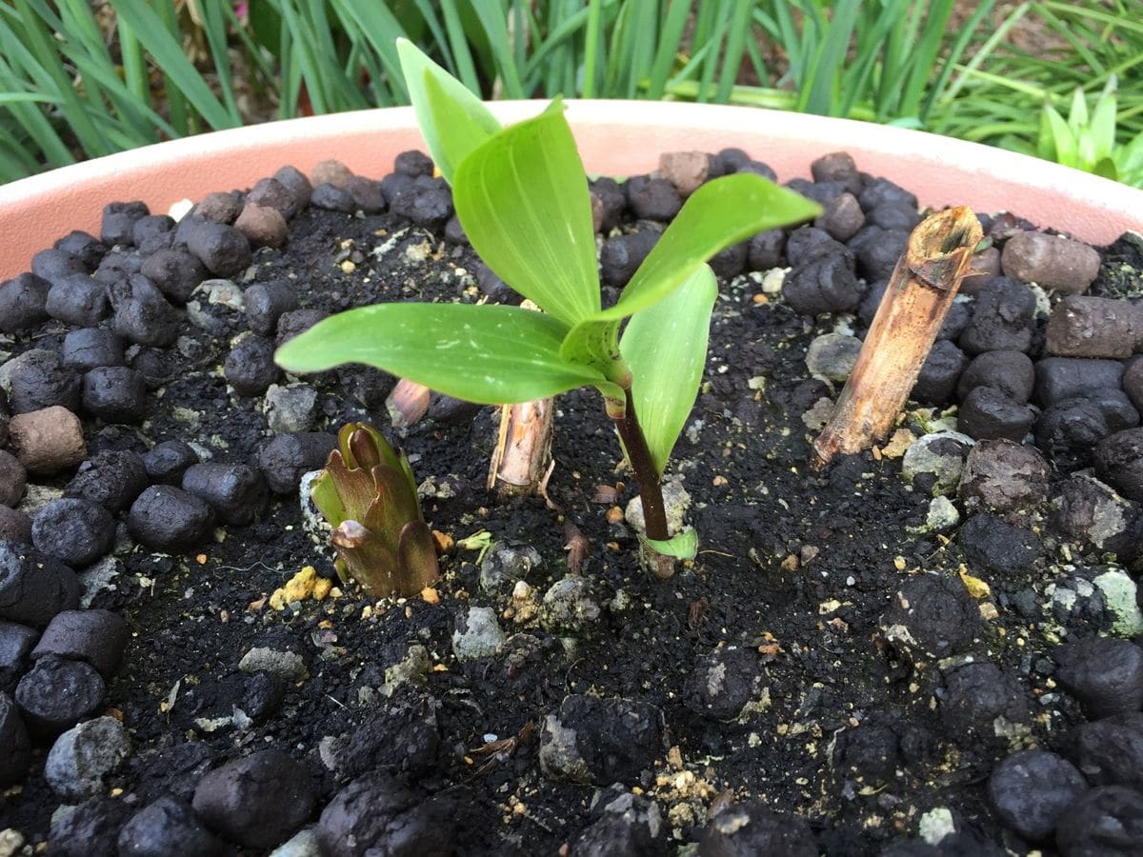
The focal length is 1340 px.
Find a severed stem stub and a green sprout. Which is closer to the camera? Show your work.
Severed stem stub: pixel (901, 331), depth ~ 32.2 cm
Green sprout: pixel (564, 282), depth ~ 25.0 cm
Depths: 25.0 < 32.2
Answer: green sprout
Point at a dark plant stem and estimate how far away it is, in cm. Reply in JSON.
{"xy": [646, 485], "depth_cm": 29.2}
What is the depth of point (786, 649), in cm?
30.6
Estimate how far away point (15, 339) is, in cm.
38.4
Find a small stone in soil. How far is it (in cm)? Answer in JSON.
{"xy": [600, 741], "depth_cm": 28.1}
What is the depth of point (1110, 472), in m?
0.33
